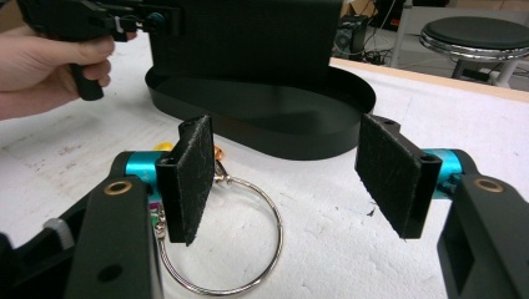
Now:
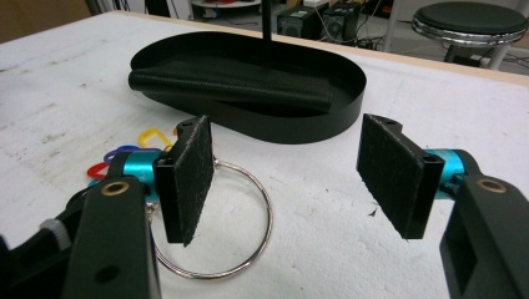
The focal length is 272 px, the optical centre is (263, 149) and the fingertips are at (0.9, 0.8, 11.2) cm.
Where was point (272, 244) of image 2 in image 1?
[283, 261]
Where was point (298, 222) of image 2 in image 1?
[308, 240]
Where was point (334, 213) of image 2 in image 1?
[344, 231]
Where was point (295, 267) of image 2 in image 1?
[305, 285]
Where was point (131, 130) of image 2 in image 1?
[144, 143]
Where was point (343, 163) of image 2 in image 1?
[353, 181]
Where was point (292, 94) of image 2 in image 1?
[302, 111]
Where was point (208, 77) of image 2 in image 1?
[221, 93]
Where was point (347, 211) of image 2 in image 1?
[357, 229]
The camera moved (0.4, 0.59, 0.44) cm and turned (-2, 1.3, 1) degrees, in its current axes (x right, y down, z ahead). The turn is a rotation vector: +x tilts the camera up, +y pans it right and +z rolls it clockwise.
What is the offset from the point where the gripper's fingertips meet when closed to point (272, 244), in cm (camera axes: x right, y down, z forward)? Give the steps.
In image 1: (283, 261)
Lens distortion: small
Corrected for the turn = (283, 261) rotated by (2, -1.3, -1) degrees = (278, 250)
Disparity in x = 278 - 272 = 6 px, too small to triangulate
Estimated depth: about 17.5 cm
Right of the camera = (x - centre x) * depth / focal length = (272 - 263) * 17.5 / 272 = 0.6 cm
Down from the camera = (y - centre y) * depth / focal length = (244 - 149) * 17.5 / 272 = 6.1 cm
Offset = (right, down, depth) - fingertips = (0.6, 6.1, 17.5) - (0.9, 0.8, 11.2) = (-0.3, 5.3, 6.3) cm
Is that point where the fingertips would close? no
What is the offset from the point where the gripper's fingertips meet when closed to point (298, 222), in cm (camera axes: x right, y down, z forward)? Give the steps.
In image 1: (308, 240)
Lens distortion: small
Corrected for the turn = (308, 240) rotated by (2, -1.3, -1) degrees = (303, 229)
Disparity in y = 229 - 222 = 7 px, too small to triangulate
Estimated depth: about 18.6 cm
Right of the camera = (x - centre x) * depth / focal length = (298 - 263) * 18.6 / 272 = 2.4 cm
Down from the camera = (y - centre y) * depth / focal length = (222 - 149) * 18.6 / 272 = 5.0 cm
Offset = (right, down, depth) - fingertips = (2.4, 5.0, 18.6) - (0.9, 0.8, 11.2) = (1.5, 4.2, 7.4) cm
Is that point where the fingertips would close? no
